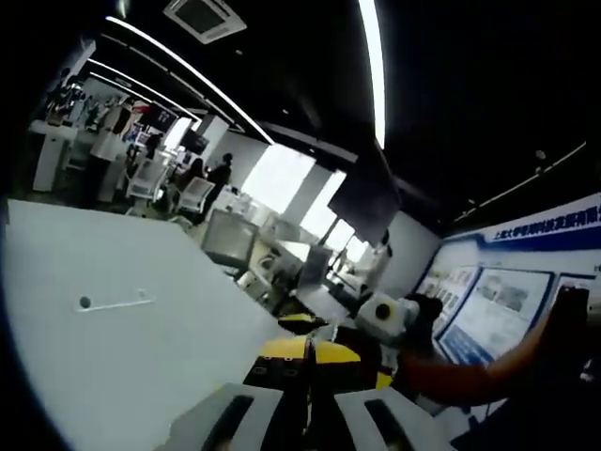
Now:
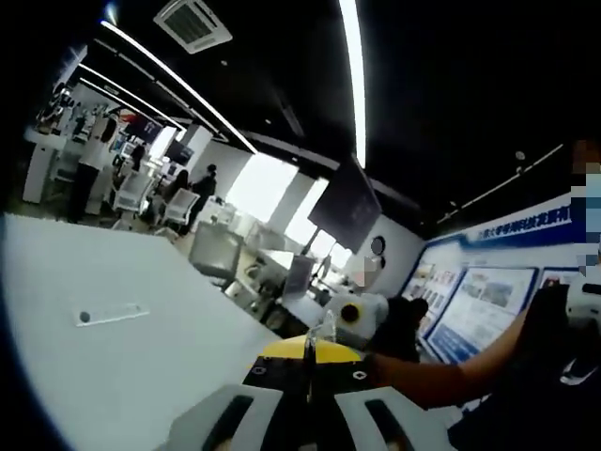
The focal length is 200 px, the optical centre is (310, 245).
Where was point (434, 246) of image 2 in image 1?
[450, 245]
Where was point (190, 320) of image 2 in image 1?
[197, 311]
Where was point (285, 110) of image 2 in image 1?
[302, 101]
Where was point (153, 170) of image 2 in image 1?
[168, 159]
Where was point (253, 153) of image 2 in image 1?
[269, 144]
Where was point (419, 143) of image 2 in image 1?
[438, 138]
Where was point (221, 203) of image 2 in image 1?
[236, 193]
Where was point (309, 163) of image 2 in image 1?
[326, 155]
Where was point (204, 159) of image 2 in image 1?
[220, 148]
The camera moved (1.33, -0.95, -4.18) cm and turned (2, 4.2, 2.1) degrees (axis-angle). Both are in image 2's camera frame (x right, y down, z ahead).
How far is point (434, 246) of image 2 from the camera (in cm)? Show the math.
Same point in image 1: (450, 245)
Lens distortion: too large to triangulate
Depth by eye ≈ 344.4 cm
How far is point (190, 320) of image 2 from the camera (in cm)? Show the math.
Same point in image 1: (197, 311)
Lens distortion: too large to triangulate
Depth by eye ≈ 56.8 cm
